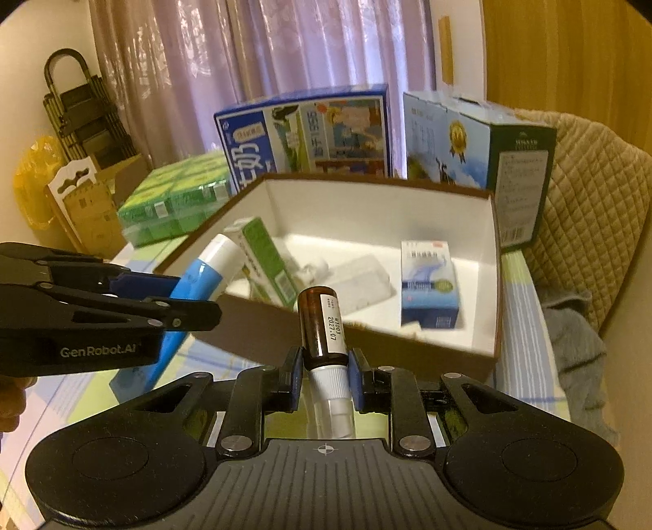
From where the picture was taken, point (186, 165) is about 65.7 cm away.
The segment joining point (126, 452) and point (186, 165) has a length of 75.3 cm.
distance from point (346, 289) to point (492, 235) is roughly 20.2 cm
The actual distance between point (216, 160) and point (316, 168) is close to 29.3 cm.
